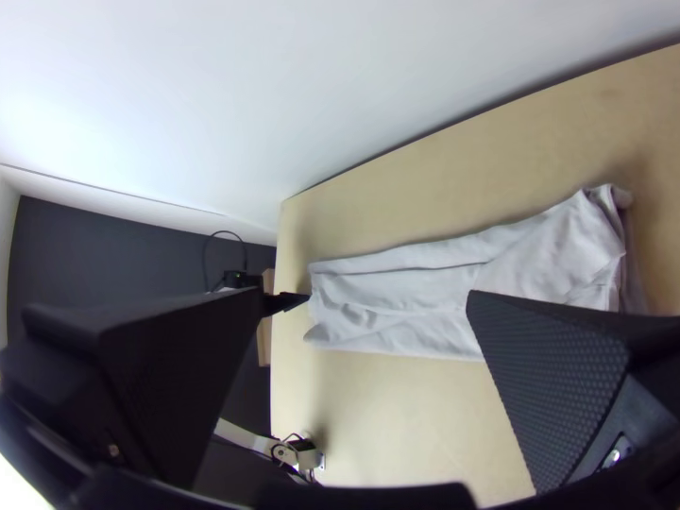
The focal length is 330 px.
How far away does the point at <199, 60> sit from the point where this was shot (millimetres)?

370 millimetres

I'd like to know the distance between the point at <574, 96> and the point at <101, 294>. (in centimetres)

204.9 centimetres

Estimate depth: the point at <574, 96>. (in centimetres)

28.8 centimetres

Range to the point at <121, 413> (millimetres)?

46 millimetres

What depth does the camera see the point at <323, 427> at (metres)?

0.672 metres

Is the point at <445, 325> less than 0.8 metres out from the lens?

Yes

